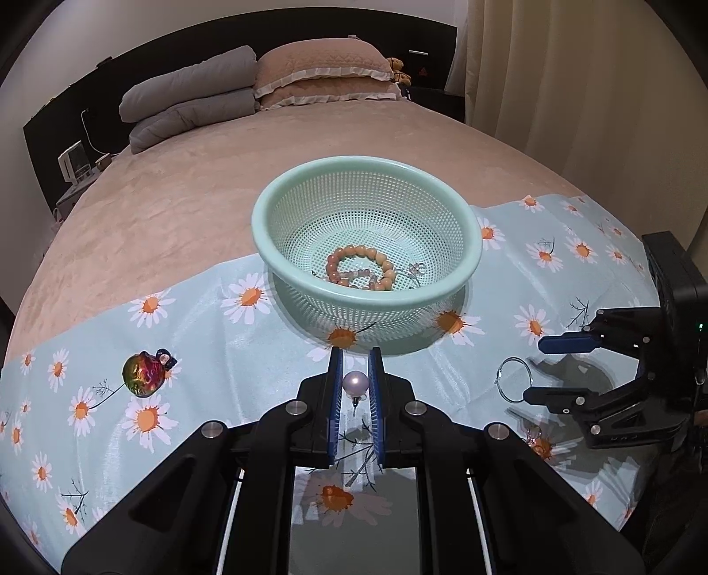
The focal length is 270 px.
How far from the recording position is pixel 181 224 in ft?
1.154

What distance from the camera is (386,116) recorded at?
2.607 feet

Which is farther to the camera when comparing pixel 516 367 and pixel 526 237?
pixel 526 237

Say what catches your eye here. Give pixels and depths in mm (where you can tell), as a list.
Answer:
- bead bracelet (359, 267)
- mint basket (460, 230): 247 mm
- pearl earring (355, 382): 113 mm

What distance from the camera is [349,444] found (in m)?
0.174

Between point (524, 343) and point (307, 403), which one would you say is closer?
point (307, 403)

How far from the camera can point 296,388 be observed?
19.9cm

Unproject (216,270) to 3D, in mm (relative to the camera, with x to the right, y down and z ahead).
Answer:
(-148, -19, 269)

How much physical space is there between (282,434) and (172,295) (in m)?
0.263

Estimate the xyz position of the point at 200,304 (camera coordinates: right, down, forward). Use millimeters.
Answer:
(-156, 17, 247)

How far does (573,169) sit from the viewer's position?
2.803 feet

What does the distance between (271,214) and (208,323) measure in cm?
11.9

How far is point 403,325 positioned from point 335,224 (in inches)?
6.03

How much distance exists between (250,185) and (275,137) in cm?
30.8

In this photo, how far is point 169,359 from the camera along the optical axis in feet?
0.679

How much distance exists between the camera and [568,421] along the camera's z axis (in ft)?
0.563

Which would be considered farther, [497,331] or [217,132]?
[217,132]

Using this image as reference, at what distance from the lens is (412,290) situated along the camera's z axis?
0.586 feet
